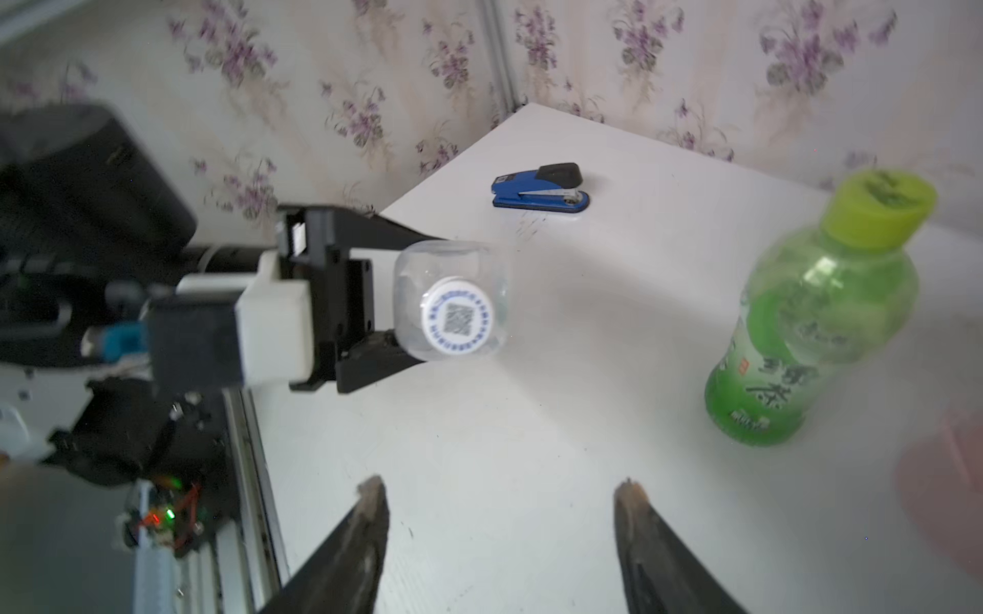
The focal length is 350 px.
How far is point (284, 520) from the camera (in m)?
0.366
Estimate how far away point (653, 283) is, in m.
0.410
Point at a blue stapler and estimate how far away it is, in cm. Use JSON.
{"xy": [544, 188], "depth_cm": 50.6}
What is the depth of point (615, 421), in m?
0.333
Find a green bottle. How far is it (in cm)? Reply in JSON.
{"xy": [831, 290], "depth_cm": 16.5}
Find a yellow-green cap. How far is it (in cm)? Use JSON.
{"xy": [882, 203], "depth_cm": 14.2}
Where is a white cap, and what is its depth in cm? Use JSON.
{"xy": [458, 310], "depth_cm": 14.8}
